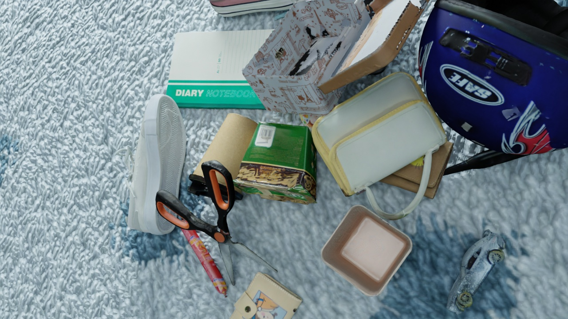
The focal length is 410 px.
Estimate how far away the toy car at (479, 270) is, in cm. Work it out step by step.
Edges: (499, 235), (447, 308)
Physical size across the view: about 11.9 cm
Apparent size = sqrt((499 - 447)^2 + (308 - 235)^2) = 90 px
Distance = focal length * physical size / apparent size = 410 * 11.9 / 90 = 54.2 cm
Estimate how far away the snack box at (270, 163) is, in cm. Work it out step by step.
Edges: (233, 179), (316, 179)
Physical size across the view: about 12.6 cm
Apparent size = 316 - 233 = 83 px
Distance = focal length * physical size / apparent size = 410 * 12.6 / 83 = 62.2 cm
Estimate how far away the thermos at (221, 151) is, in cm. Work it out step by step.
Edges: (247, 117), (198, 195)
Physical size across the view: about 15.2 cm
Apparent size = sqrt((247 - 198)^2 + (195 - 117)^2) = 92 px
Distance = focal length * physical size / apparent size = 410 * 15.2 / 92 = 67.7 cm
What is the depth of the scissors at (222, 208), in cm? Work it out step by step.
Edges: (214, 160), (265, 266)
Physical size across the view: about 18.0 cm
Apparent size = sqrt((265 - 214)^2 + (266 - 160)^2) = 118 px
Distance = focal length * physical size / apparent size = 410 * 18.0 / 118 = 62.5 cm
